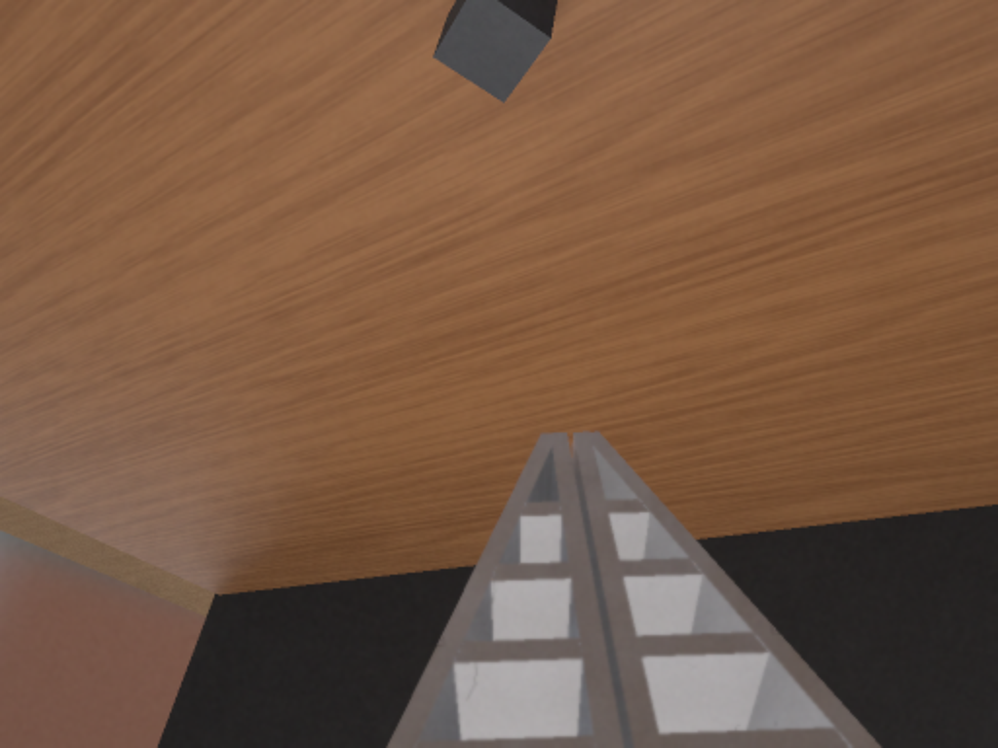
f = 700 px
Q: left/right distance from the fingertips to point [158, 160]
Measure in cm.
A: 21.3 to the left
Q: Is 65 centimetres more than the distance from the fingertips to the cube? True or false?
A: True
Q: How far is the fingertip position from point [92, 45]? Measure in cm. Digits only.
A: 40.6
Q: What's the forward offset of point [158, 160] from the fingertips along the tool axis? Measure in cm. Digits only.
A: 36.5
Q: Looking down the gripper's axis, how far ahead of the tips is point [470, 345]? Measure in cm. Digits only.
A: 39.1
Q: What lateral correction lines the TCP up with point [470, 345]? Measure in cm.
A: 2.4 to the left
